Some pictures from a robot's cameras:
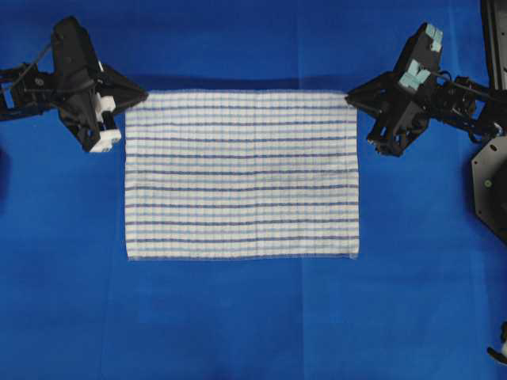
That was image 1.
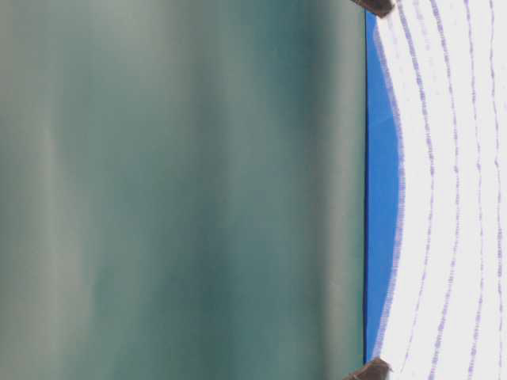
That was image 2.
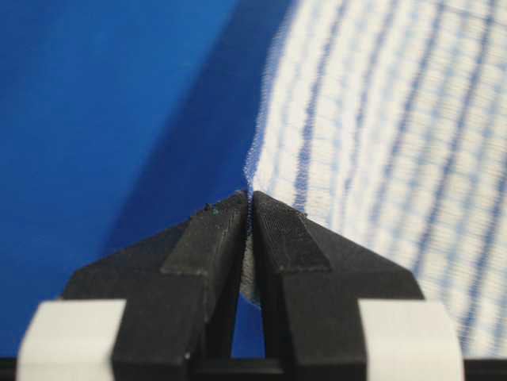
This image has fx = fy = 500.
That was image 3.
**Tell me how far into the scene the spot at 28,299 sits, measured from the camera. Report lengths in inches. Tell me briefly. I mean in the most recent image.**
Around 8.5 inches.

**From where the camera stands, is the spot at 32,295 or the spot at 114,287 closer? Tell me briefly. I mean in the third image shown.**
The spot at 114,287 sits closer.

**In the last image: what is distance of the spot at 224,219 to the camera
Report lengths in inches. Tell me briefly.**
Depth: 5.0 inches.

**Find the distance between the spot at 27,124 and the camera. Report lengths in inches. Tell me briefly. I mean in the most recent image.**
The spot at 27,124 sits about 9.6 inches away.

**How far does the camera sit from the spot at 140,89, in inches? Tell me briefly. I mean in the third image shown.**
9.9 inches, roughly.

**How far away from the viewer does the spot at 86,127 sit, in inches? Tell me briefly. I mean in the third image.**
Its depth is about 9.6 inches.

